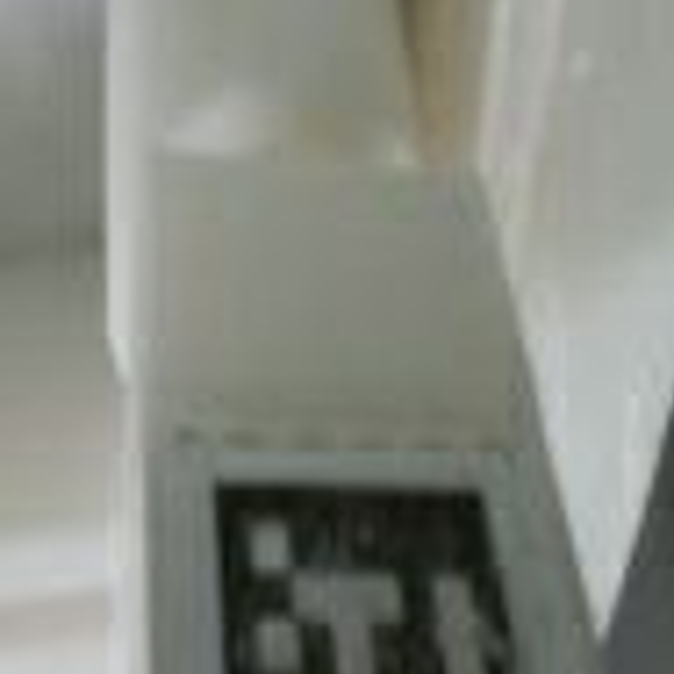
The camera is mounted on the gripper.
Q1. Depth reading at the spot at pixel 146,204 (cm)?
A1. It's roughly 9.7 centimetres from the lens.

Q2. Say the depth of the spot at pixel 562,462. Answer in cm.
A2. About 13.6 centimetres from the camera.

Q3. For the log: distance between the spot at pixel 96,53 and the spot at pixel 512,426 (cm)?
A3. 6.4 centimetres or so.

